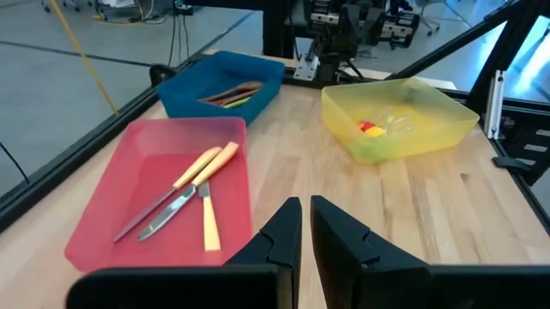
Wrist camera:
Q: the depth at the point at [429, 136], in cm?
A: ~49.8 cm
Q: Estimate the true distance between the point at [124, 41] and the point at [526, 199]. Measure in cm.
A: ~395.0 cm
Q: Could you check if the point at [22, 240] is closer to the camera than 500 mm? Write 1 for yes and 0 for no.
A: 1
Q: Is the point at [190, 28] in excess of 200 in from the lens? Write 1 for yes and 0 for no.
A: 0
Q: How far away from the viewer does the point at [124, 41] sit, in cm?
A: ~333.6 cm
